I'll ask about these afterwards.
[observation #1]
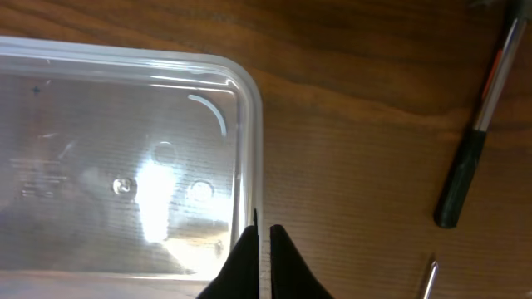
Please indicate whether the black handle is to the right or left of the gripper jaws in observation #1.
right
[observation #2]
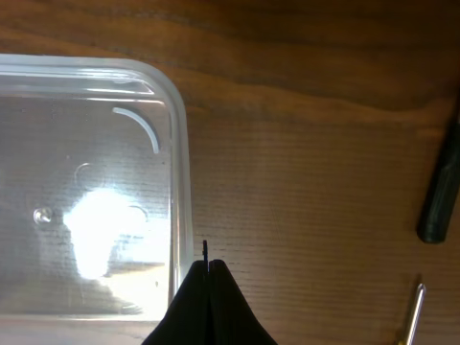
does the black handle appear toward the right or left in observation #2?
right
